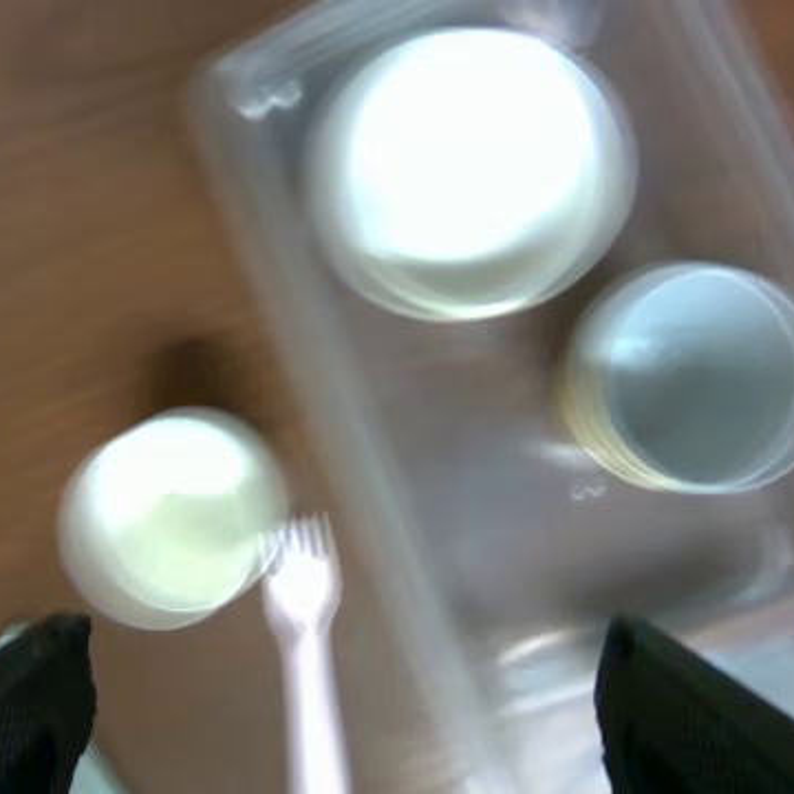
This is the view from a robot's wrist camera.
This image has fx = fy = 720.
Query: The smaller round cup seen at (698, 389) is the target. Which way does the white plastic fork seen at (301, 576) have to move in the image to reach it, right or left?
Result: Right
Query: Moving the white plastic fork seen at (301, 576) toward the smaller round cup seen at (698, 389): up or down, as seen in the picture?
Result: Up
